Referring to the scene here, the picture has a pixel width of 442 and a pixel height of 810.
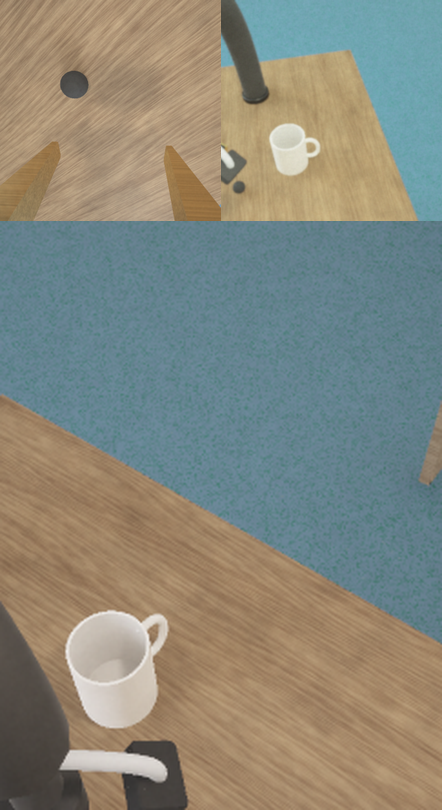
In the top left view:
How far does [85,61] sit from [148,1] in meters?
0.10

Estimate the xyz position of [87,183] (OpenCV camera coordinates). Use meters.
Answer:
(-0.041, 0.130, 0.335)

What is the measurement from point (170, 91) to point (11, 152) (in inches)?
10.23

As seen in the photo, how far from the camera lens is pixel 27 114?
0.880 feet

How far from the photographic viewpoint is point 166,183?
32.6 cm

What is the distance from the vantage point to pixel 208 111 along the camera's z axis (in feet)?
0.82

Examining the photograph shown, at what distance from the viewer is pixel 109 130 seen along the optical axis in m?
0.27

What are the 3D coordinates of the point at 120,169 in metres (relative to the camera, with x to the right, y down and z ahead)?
(0.016, 0.099, 0.313)

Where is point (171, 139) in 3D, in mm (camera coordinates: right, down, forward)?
(92, 44, 276)

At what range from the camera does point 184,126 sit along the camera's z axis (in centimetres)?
26.3

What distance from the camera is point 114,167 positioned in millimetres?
311

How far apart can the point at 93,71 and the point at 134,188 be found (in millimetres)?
227

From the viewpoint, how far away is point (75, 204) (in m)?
0.37

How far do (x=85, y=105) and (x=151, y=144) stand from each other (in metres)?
0.12

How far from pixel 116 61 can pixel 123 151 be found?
0.14 metres

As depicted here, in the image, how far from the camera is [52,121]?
0.27 m

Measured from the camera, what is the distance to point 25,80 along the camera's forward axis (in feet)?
0.80
